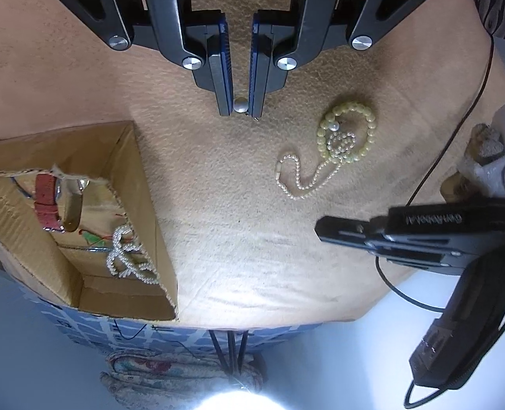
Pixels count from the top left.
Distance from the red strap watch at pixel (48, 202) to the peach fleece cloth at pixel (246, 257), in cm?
23.9 cm

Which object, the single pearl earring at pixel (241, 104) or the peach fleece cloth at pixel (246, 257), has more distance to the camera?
the peach fleece cloth

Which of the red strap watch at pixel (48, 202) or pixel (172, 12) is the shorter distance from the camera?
pixel (172, 12)

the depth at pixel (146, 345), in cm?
81.2 cm

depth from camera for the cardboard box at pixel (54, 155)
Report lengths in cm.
11.0 cm

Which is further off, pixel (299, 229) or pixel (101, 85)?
pixel (299, 229)

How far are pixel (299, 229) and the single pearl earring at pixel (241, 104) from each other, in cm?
19.2 cm

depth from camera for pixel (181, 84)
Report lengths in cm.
14.2 cm

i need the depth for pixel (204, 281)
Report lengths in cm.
34.8 cm

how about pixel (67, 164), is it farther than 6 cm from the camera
yes

